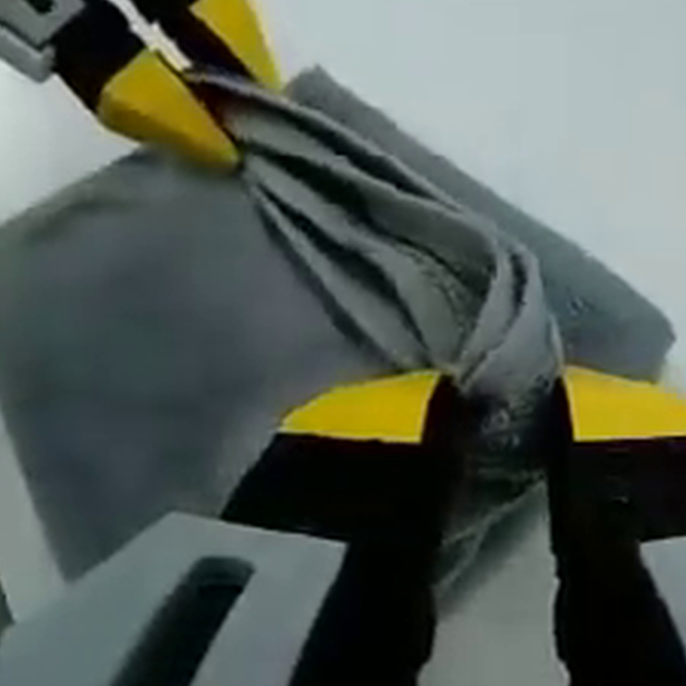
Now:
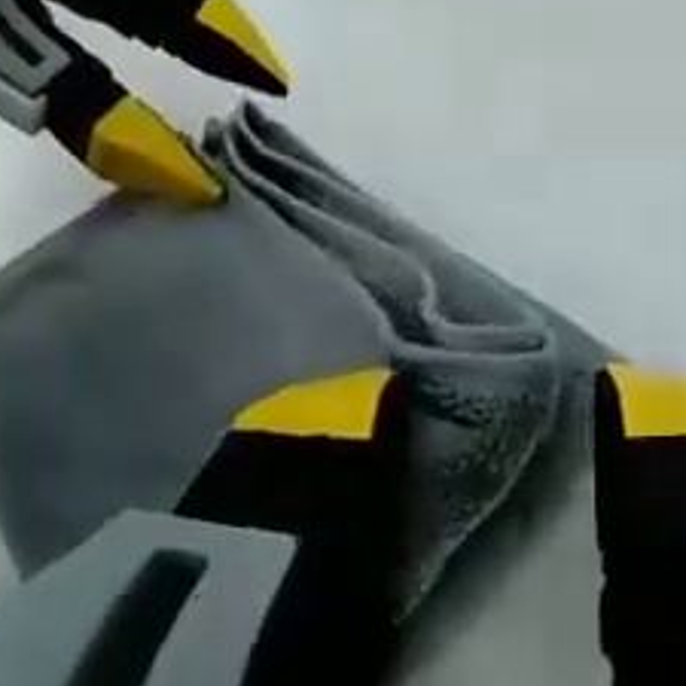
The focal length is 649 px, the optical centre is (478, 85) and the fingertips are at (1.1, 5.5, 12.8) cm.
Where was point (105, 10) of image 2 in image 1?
out of view
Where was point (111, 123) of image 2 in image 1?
[124, 81]
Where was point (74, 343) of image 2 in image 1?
[97, 300]
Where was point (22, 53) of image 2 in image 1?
out of view
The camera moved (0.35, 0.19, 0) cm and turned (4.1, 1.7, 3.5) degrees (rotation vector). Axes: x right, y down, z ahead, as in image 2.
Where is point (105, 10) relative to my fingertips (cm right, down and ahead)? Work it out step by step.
In image 1: out of view, so can't triangulate
Depth by eye ≈ 22.8 cm
Right of the camera ≈ -15.0 cm
Down from the camera ≈ -3.0 cm
Offset = (right, down, depth) − fingertips = (-15.0, -3.0, 22.8) − (1.1, 5.5, 12.8) = (-16.1, -8.5, 10.0) cm
Between the fingers? no
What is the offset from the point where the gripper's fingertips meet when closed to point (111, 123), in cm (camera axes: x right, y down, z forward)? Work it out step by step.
In image 1: (124, 81)
Lens distortion: too large to triangulate
Depth by eye ≈ 18.8 cm
Right of the camera ≈ -12.1 cm
Down from the camera ≈ 1.2 cm
Offset = (right, down, depth) − fingertips = (-12.1, 1.2, 18.8) − (1.1, 5.5, 12.8) = (-13.2, -4.3, 6.0) cm
Between the fingers? no
